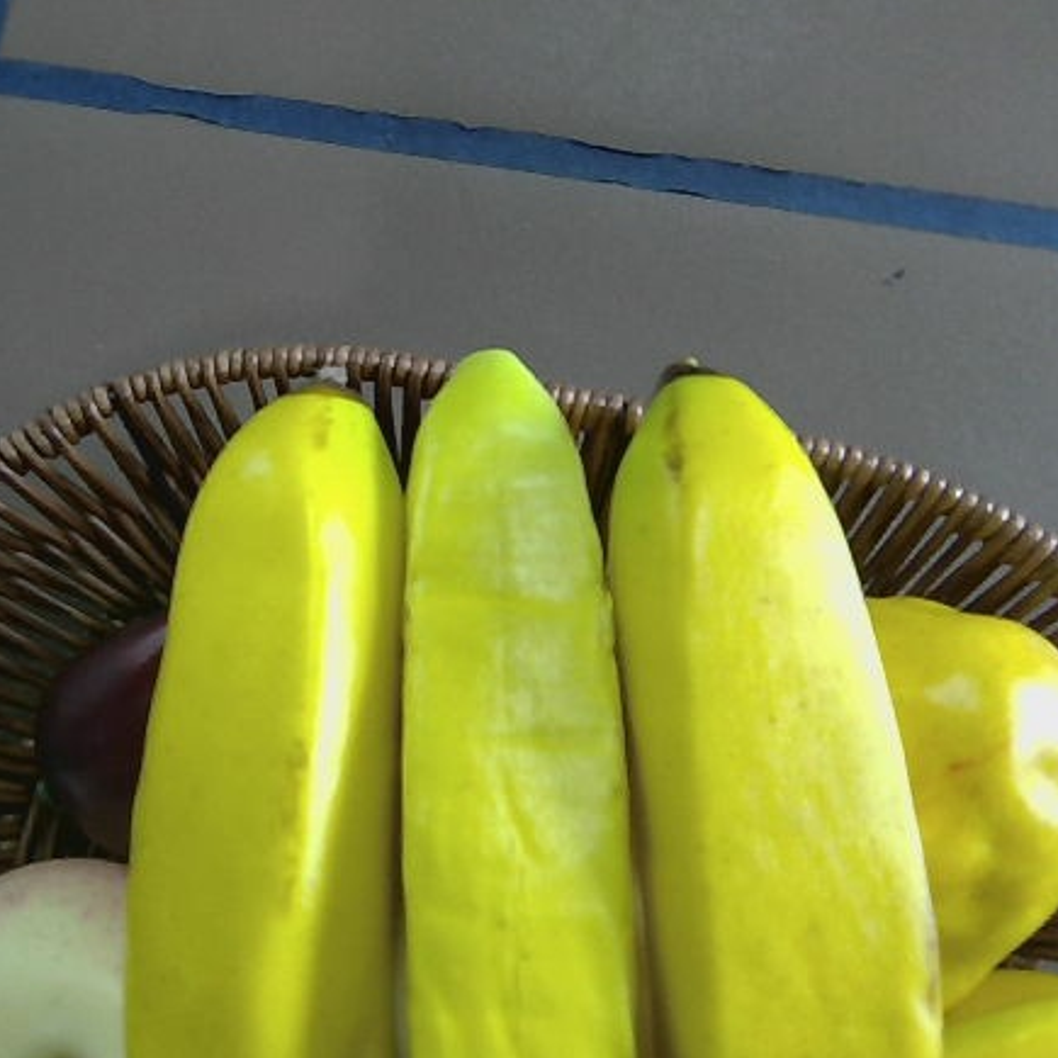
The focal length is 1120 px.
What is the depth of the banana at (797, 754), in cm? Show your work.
Real span ≈ 3.5 cm
Opposite edges: (633, 772), (899, 744)
Span in the image = √((899 - 633)² + (772 - 744)²) = 267 px
Distance = focal length · real span / span in the image = 1120 · 3.5 / 267 = 14.7 cm
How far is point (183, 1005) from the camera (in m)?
0.16
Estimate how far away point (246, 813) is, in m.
0.16
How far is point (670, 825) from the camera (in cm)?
15.1
